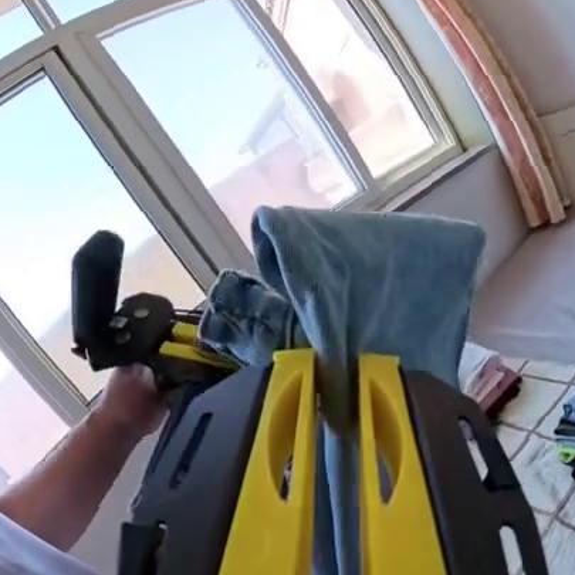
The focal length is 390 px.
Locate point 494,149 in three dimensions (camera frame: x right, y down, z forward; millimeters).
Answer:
(1082, -818, 1979)

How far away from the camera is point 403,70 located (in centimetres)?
221.1

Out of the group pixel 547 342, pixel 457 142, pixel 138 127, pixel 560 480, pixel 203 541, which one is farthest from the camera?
pixel 457 142

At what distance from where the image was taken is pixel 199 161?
1.704 m

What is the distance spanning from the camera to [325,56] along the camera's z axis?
2.036 m

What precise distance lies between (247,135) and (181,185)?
1.341 ft

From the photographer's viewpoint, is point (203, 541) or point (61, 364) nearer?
point (203, 541)

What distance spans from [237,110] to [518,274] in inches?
57.79

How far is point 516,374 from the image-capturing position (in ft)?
3.171

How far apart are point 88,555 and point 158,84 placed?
1.840 m

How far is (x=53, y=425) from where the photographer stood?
1445 millimetres

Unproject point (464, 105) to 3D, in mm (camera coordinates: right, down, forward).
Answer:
(948, -1096, 2072)

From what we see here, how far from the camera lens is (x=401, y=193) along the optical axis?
1.834 m

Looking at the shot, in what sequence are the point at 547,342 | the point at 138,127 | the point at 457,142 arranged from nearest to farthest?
the point at 547,342, the point at 138,127, the point at 457,142

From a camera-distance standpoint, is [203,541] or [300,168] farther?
[300,168]

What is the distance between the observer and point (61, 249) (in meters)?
1.505

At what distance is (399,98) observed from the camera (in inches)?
86.75

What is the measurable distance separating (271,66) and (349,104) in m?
0.451

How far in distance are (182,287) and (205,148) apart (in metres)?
0.615

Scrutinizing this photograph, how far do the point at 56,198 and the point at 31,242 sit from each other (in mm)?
197

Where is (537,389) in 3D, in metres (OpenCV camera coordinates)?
(0.671, 0.242, 0.901)

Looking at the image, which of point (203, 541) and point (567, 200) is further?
point (567, 200)

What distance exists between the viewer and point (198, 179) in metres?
1.641
